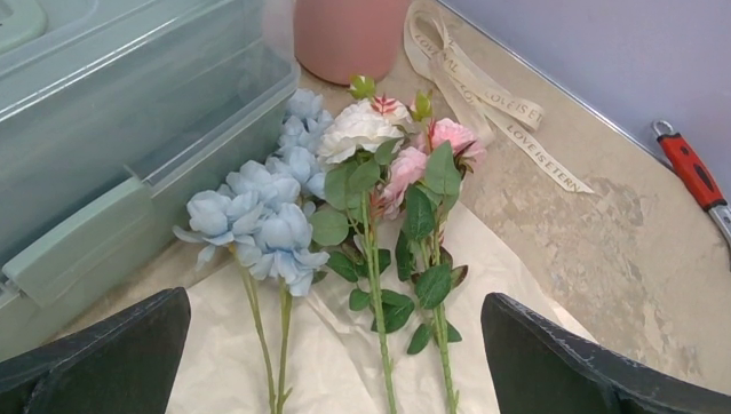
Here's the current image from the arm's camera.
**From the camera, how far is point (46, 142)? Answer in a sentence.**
Its depth is about 25.5cm.

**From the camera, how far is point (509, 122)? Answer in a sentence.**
Its depth is about 59.2cm.

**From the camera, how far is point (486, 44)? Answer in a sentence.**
Its depth is about 67.2cm.

